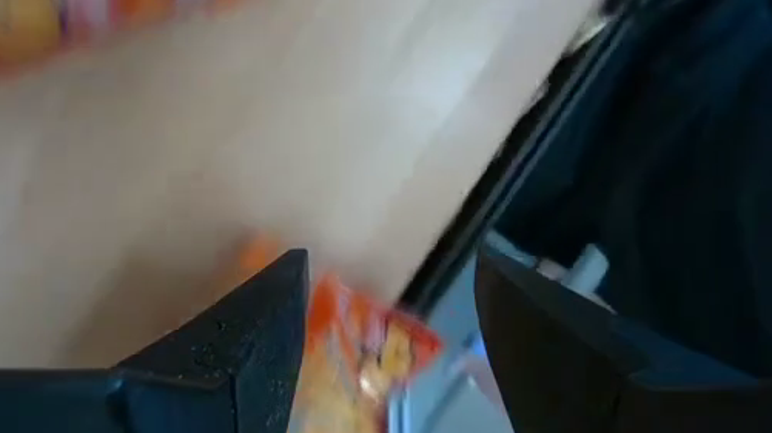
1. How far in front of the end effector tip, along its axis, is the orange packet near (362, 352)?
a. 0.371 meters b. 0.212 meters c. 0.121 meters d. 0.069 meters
d
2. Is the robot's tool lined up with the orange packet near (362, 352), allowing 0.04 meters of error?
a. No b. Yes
a
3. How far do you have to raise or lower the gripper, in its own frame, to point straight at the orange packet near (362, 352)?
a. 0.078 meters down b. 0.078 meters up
a
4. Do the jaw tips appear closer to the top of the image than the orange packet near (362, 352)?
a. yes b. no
a
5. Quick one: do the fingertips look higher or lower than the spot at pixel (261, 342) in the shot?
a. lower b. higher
b
